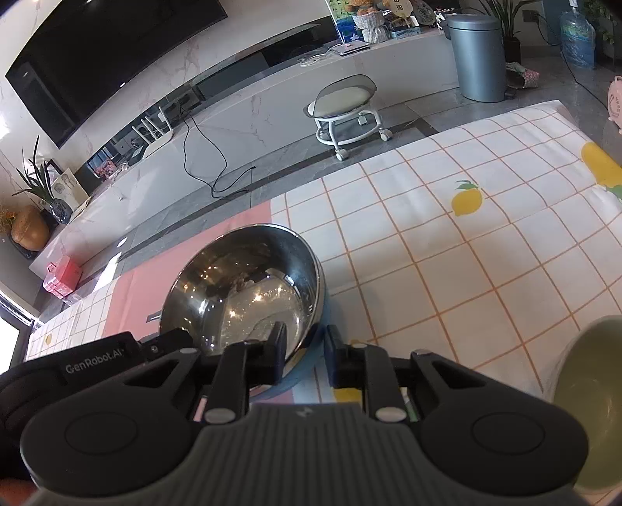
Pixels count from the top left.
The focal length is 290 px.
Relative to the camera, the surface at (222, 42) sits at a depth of 41 inches.
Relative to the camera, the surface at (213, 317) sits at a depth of 8 inches.
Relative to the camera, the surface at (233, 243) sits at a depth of 8 inches.
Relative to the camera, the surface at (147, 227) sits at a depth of 56 inches.
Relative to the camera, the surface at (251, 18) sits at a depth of 39 inches.
